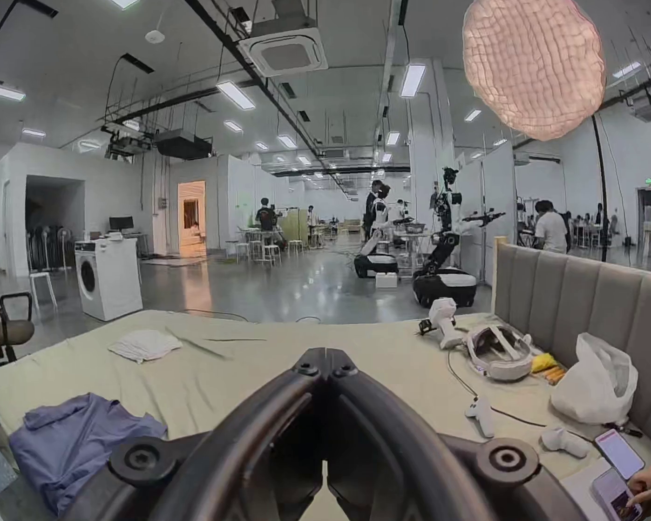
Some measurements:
(1) Of the point at <132, 400> and the point at <442, 46>, which sits deeper in the scene?
Solution: The point at <442, 46>
(2) Measure how far the point at <132, 400> and the point at <229, 179> are from each other. In meters, please.
Solution: 7.37 m
(3) Who's farther from the camera here, the point at <165, 103> or the point at <410, 101>?
Solution: The point at <410, 101>
(4) farther from camera: the point at <201, 279> than the point at <331, 297>? True or false?
Solution: True
(5) What's the z-distance of the point at <229, 179> from the camera? In meters, please.
Solution: 7.06 m
(6) Can you measure the point at <410, 101> to the point at <442, 46>? In meters, please.
Solution: 1.71 m
